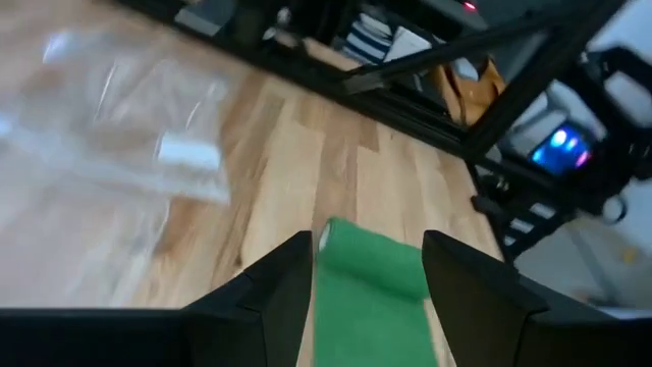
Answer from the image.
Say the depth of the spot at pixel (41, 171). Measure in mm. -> The depth is 222 mm.
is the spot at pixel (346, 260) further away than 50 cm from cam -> Nope
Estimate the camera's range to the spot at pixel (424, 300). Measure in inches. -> It's about 11.0 in away.
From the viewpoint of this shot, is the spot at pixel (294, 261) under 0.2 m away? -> Yep
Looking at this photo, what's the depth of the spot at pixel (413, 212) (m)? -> About 0.360 m.
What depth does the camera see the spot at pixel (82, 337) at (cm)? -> It's about 3.6 cm away.
